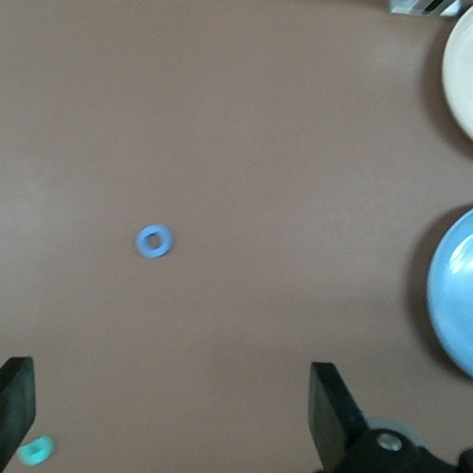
<question>Going 5 inches along the direction the fingers point: short of the blue plate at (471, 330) still? Write 1 for yes and 0 for no.</question>
<answer>1</answer>
<question>Operator check: the blue plate left or right of TCP?</question>
<answer>Right.</answer>
